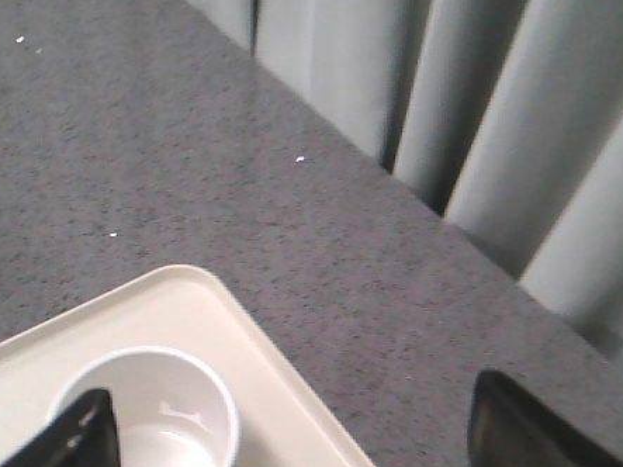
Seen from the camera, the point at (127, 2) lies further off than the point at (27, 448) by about 0.660 m.
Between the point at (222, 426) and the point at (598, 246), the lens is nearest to the point at (222, 426).
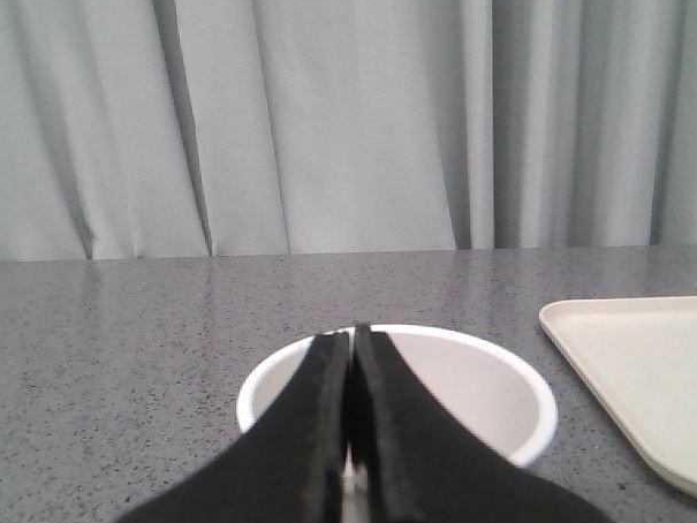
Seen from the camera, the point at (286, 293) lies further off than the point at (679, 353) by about 0.144 m.
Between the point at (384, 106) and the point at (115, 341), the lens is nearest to the point at (115, 341).
